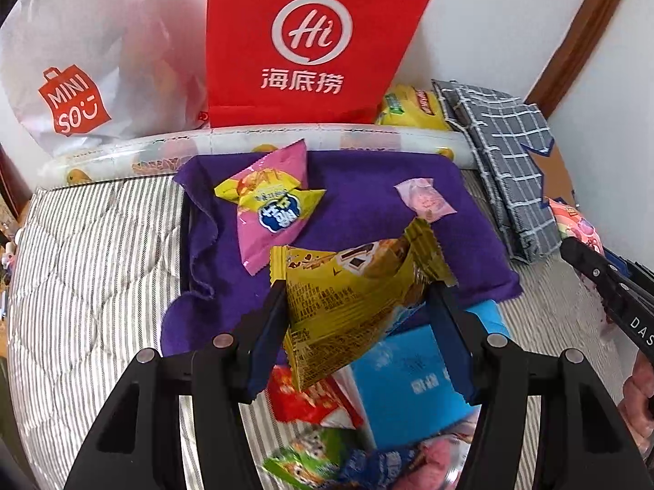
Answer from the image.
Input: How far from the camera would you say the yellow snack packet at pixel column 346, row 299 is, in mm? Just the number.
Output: 94
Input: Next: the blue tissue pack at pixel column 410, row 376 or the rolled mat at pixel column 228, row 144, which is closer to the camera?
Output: blue tissue pack
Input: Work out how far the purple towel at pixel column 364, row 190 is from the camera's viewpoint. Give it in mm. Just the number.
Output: 337
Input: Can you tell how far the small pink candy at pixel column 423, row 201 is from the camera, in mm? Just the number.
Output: 328
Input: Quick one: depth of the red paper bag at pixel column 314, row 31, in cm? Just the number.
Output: 24.5
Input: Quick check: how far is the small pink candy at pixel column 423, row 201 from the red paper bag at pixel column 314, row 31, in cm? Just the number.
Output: 23.1
